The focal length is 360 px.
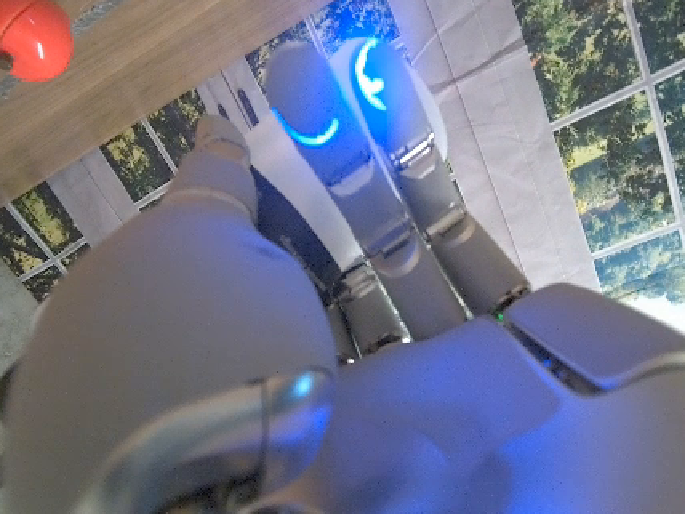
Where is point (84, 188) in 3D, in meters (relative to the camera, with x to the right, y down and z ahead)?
(-0.514, -0.127, 0.785)

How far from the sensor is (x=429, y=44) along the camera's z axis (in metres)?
0.49

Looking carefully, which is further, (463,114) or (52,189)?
(52,189)

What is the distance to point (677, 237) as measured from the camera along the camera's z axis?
1.487 feet

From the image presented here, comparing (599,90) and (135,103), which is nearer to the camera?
(599,90)

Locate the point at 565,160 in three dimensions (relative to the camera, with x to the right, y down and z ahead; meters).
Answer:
(0.314, -0.123, 0.472)

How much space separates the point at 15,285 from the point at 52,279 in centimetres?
10.8

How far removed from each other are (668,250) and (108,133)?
36.28 inches

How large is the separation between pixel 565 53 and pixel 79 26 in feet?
1.78

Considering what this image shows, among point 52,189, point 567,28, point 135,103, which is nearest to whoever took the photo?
point 567,28

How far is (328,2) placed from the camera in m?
0.51

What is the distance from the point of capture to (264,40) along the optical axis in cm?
56.1

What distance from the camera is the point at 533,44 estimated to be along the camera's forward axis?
1.458 feet

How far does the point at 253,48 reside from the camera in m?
0.57

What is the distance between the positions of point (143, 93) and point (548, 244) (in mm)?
648

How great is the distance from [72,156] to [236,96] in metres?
0.34

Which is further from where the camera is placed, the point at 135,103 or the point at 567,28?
the point at 135,103

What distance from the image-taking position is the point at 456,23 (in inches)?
18.43

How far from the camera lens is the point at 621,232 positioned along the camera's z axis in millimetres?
476

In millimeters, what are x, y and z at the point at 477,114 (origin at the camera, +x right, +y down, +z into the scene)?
(194, -186, 494)

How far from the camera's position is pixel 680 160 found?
425 millimetres

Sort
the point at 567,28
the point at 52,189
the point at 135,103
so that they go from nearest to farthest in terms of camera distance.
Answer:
the point at 567,28 → the point at 135,103 → the point at 52,189
